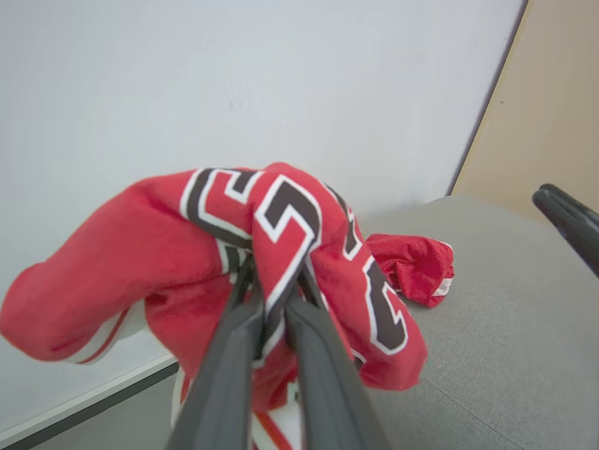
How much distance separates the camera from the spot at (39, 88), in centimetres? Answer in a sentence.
Relative to the camera, the spot at (39, 88) sits at a depth of 32 cm.
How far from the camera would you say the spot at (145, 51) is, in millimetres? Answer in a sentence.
In this image, the depth of the spot at (145, 51) is roughly 396 mm.
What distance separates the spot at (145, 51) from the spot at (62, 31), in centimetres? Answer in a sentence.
In the real scene, the spot at (145, 51) and the spot at (62, 31) are separated by 10 cm, point to point.
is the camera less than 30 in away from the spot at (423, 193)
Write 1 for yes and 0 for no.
0
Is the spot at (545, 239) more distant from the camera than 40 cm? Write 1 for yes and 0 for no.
1
